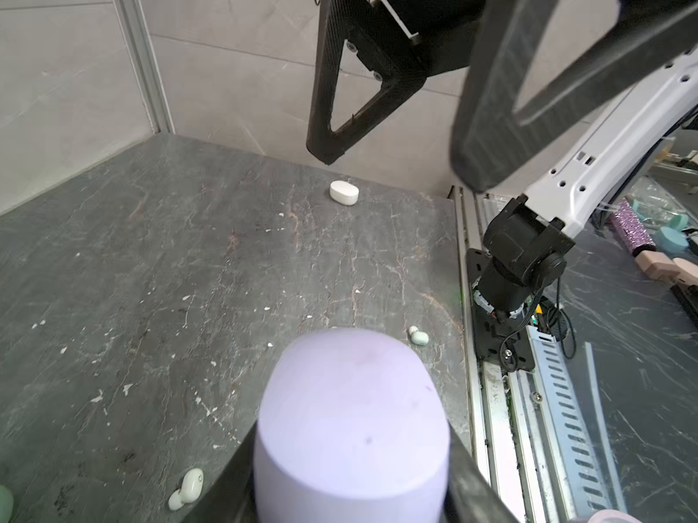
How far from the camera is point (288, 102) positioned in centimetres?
64.1

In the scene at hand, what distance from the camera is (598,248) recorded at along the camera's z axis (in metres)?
0.56

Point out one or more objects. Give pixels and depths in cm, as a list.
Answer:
- white case (344, 192): 56.5 cm
- closed lavender charging case (353, 421): 6.1 cm

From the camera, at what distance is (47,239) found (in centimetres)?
42.6

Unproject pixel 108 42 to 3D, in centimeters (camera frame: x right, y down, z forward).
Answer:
(-47.6, -40.6, 56.6)

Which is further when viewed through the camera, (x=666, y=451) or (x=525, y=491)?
(x=666, y=451)

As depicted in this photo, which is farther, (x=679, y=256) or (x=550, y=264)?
(x=679, y=256)

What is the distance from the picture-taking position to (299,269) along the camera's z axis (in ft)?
1.45

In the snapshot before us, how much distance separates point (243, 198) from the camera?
548 mm

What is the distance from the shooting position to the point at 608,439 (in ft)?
1.06

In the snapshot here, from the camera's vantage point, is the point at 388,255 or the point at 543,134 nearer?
the point at 543,134

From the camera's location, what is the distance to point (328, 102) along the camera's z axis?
139 millimetres

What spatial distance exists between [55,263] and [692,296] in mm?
958

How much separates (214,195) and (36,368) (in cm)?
32.8

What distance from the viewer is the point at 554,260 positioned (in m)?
0.33

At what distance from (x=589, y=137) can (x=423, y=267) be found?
0.842 feet

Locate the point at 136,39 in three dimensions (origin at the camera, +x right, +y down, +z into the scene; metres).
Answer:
(-0.449, -0.440, 0.603)

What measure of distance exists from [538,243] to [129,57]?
2.750ft
